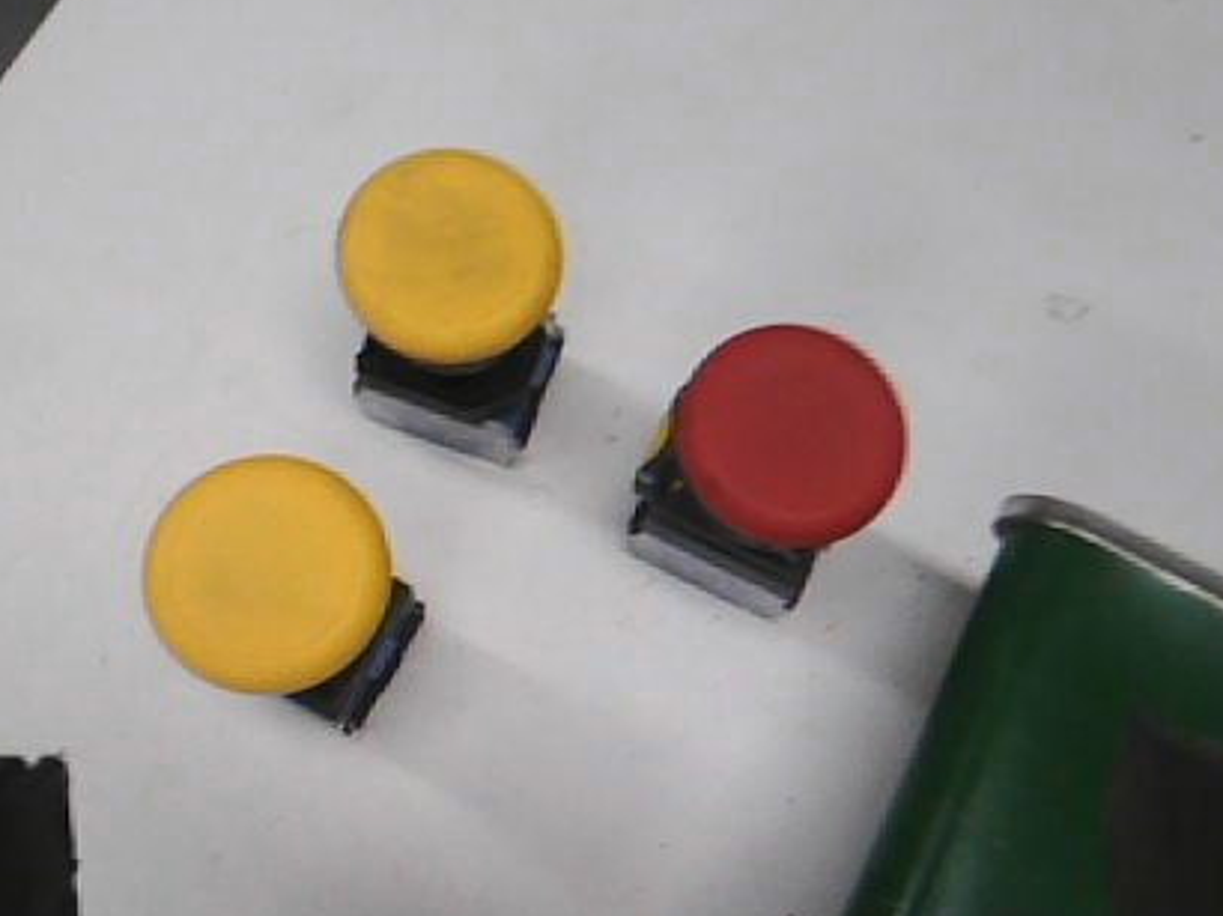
Along the viewing direction, how far away is the yellow button near x=451, y=243? Measure in metres. No need to be exact. Digits only.
0.24

Before the grasp: does the yellow button near x=451, y=243 fit within a 0.08 meters grip aperture?
yes

